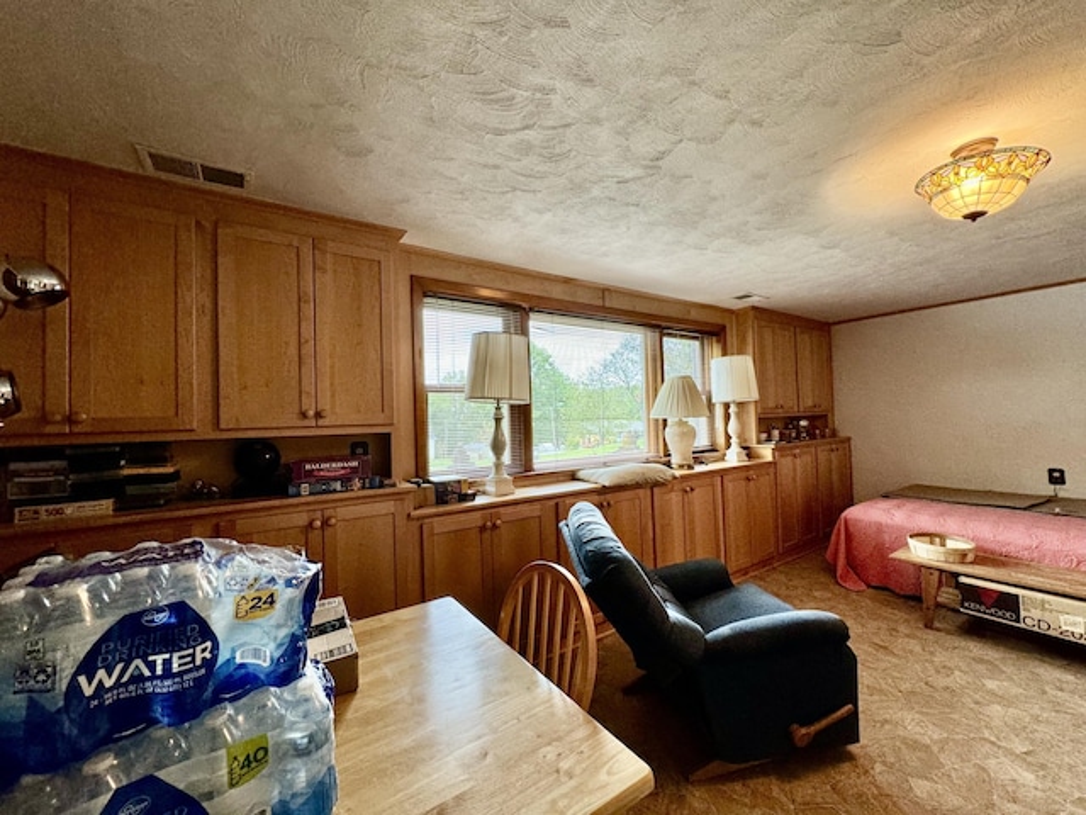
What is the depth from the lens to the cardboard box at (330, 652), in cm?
103.0
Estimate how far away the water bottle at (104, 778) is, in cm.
52.3
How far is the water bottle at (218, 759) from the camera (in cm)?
56.6
